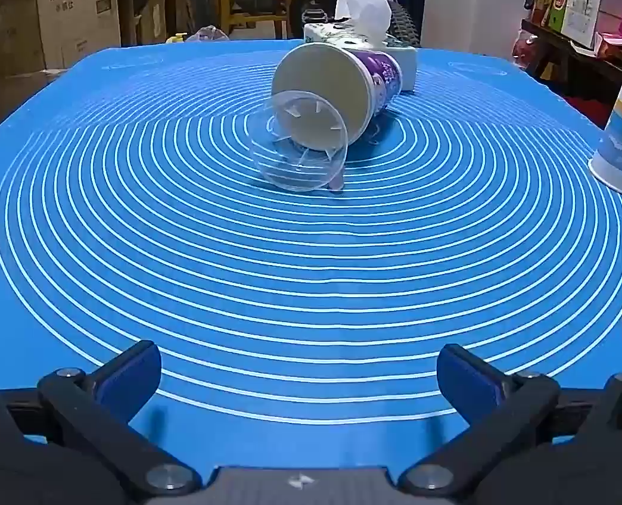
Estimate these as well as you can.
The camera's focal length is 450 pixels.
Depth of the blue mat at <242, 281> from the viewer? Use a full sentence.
The image puts the blue mat at <242, 281> at a depth of 21.4 centimetres.
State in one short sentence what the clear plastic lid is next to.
The clear plastic lid is next to the open end of a paper cup lying on its side.
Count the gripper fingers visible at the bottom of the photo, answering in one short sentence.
There are two gripper fingers.
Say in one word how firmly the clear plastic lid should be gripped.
Gently
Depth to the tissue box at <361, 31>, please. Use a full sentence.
Looking through the camera, the tissue box at <361, 31> is about 43.4 centimetres away.
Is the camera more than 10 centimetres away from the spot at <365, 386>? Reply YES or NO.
YES
